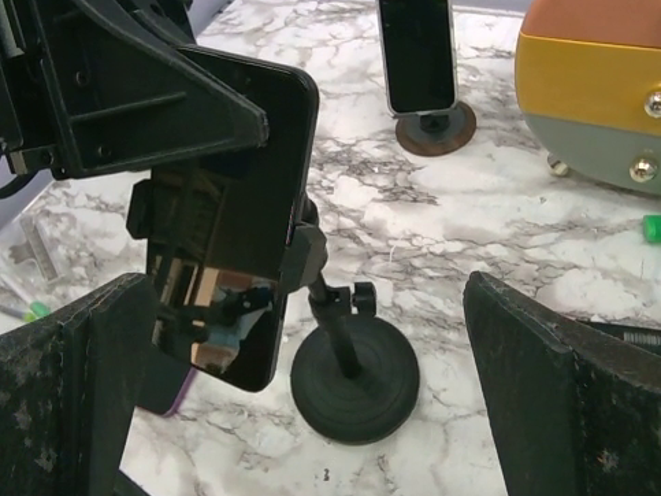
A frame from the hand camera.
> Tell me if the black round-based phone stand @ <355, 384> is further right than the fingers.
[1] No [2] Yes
[2]
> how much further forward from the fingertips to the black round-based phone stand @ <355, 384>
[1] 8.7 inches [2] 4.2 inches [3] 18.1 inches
[2]
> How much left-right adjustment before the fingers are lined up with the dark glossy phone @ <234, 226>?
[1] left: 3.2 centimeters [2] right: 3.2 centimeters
[1]
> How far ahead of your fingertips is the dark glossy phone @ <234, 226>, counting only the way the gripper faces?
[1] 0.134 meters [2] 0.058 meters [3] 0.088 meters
[2]
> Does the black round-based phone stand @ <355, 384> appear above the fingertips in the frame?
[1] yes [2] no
[2]
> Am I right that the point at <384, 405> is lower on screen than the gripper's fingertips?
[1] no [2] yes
[2]
